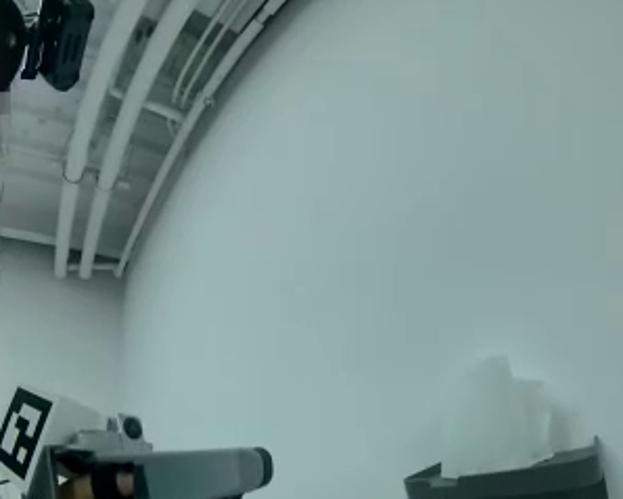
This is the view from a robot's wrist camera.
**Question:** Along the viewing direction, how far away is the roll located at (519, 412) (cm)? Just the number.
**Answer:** 23.4

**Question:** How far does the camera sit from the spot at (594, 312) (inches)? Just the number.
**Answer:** 9.1

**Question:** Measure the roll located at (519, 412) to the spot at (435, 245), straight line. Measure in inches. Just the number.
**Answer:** 8.9

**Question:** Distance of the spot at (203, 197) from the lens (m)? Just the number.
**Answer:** 1.187

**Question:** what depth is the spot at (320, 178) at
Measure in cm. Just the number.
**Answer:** 63.7

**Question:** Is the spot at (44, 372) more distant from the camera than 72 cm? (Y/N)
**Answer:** Y

